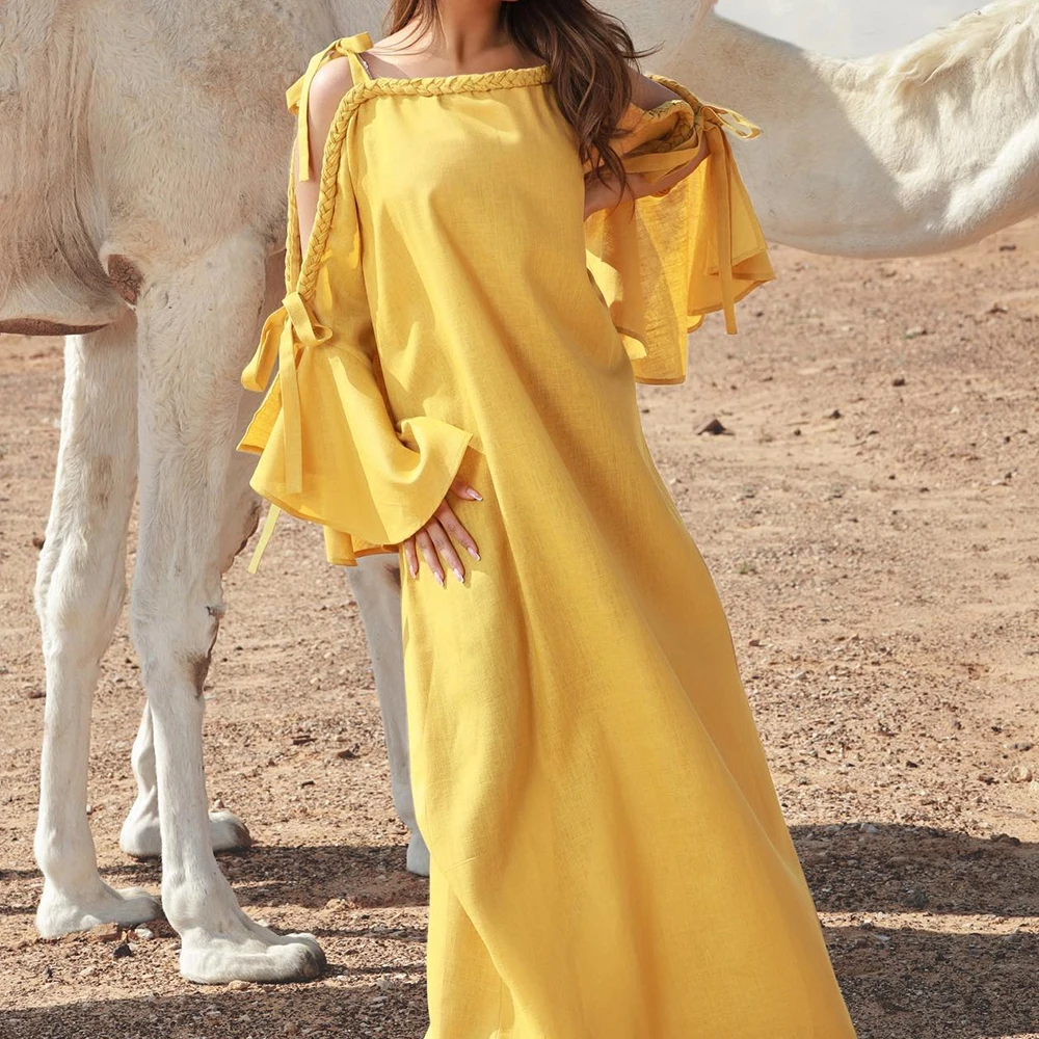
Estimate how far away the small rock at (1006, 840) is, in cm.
764.6
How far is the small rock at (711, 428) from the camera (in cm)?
1636.6
